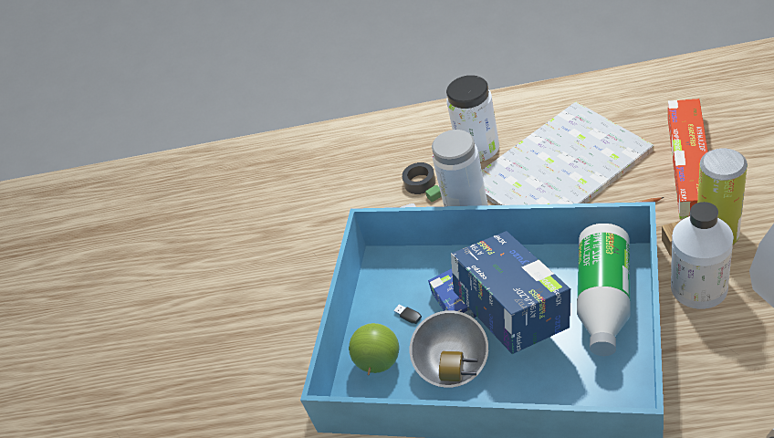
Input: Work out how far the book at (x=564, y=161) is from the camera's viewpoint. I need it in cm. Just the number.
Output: 128.4
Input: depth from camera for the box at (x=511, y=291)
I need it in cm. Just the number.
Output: 102.3
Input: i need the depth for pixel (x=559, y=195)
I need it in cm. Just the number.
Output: 124.0
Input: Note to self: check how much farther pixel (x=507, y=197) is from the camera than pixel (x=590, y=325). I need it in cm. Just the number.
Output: 21.3
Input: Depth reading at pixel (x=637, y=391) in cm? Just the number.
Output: 102.2
